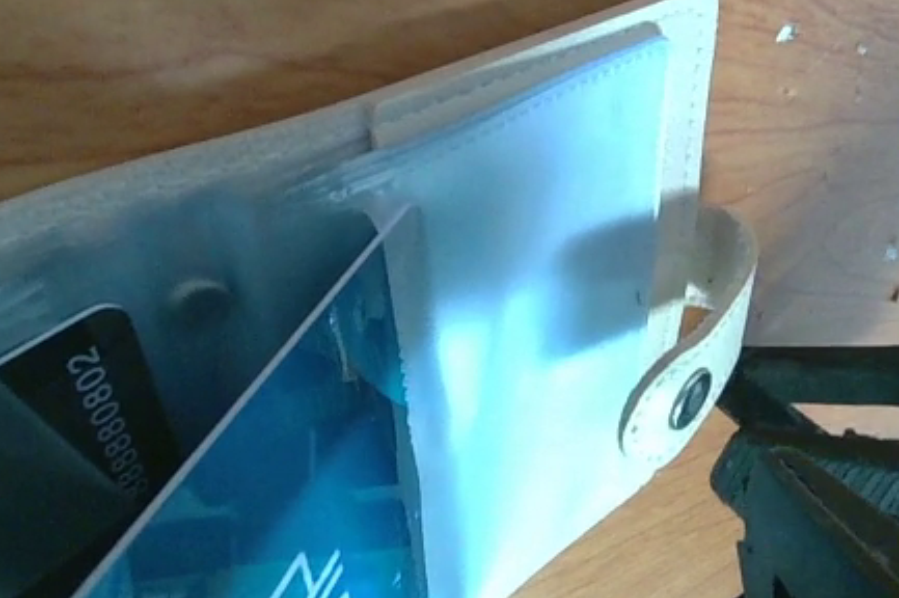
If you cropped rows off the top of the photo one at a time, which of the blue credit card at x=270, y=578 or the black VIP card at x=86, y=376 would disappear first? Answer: The black VIP card
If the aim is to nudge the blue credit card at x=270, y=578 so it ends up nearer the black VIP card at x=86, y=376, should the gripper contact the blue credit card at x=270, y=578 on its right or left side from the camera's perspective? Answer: Right
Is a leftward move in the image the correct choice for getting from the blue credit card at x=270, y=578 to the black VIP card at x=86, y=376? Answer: Yes
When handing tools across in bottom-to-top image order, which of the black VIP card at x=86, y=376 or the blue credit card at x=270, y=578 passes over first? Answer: The blue credit card
